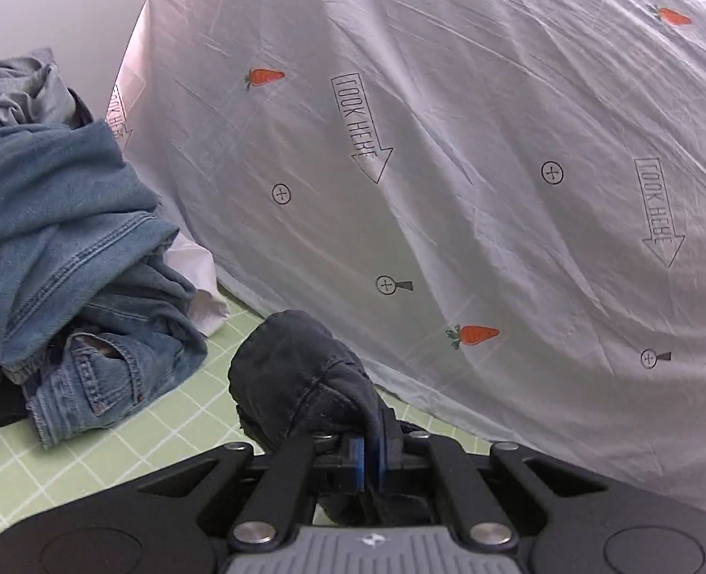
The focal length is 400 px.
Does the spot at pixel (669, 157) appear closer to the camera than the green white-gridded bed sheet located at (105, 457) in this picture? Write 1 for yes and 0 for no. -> 0
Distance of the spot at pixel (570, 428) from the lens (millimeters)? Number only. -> 518
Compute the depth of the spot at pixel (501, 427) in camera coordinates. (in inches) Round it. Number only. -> 21
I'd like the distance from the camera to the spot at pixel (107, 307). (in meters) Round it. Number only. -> 0.34
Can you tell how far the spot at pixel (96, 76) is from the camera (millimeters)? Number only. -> 521
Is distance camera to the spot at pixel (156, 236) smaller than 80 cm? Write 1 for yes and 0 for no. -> 1
